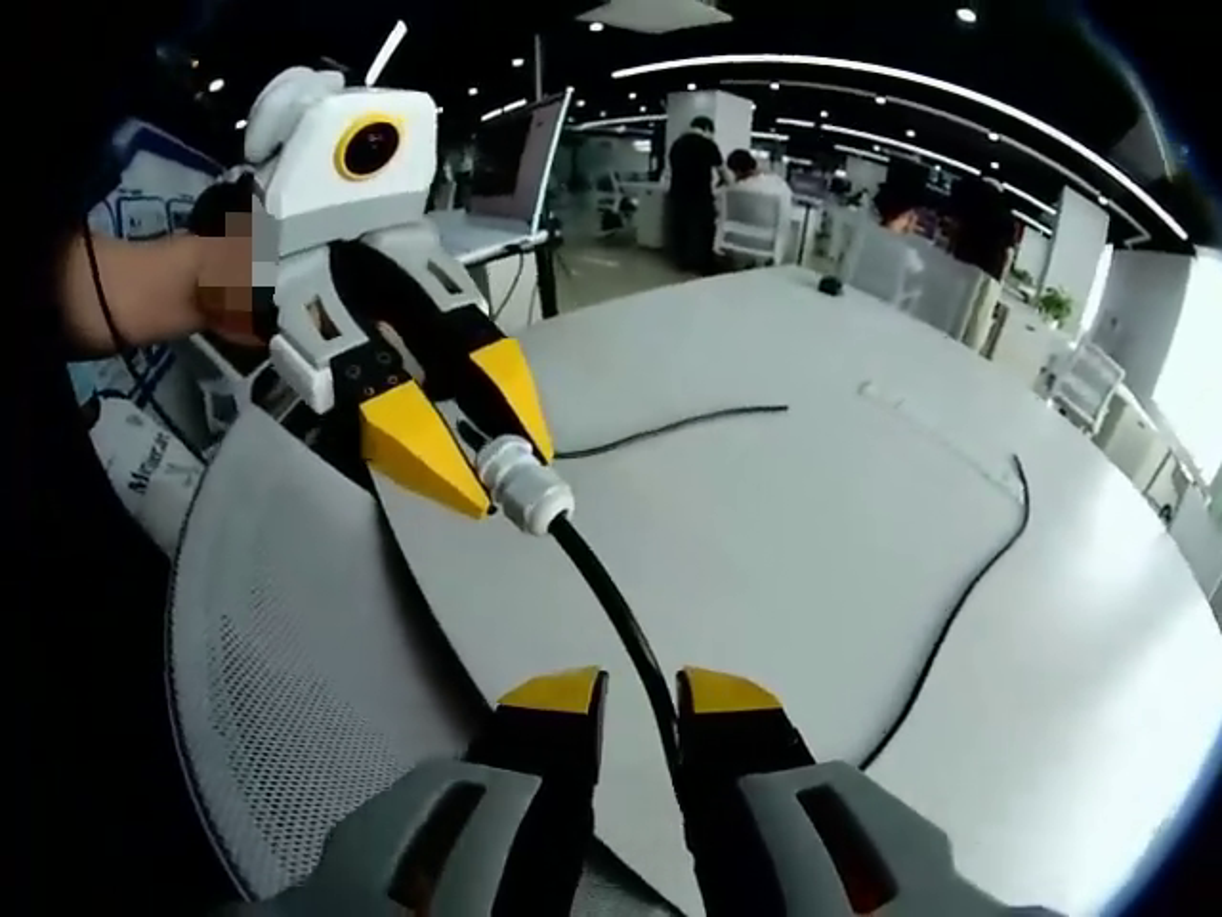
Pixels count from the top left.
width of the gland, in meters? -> 0.018 meters.
